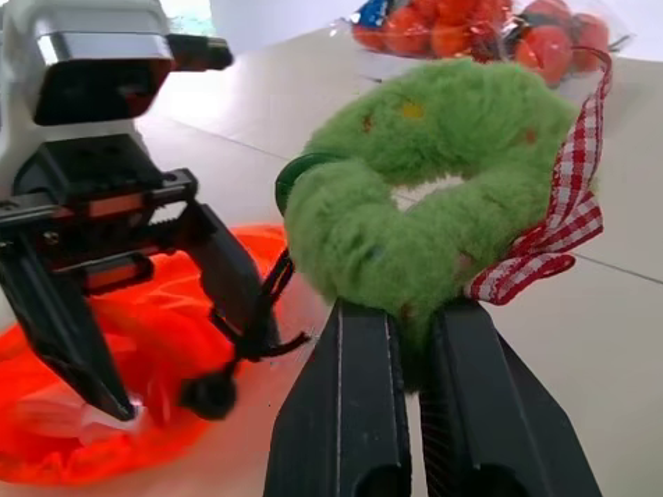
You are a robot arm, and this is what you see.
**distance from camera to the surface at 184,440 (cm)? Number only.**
22.3

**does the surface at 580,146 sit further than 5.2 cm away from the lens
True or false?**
True

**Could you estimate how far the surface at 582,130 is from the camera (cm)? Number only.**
9.7

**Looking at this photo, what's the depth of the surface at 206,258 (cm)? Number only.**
22.0

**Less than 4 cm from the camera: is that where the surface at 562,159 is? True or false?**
False

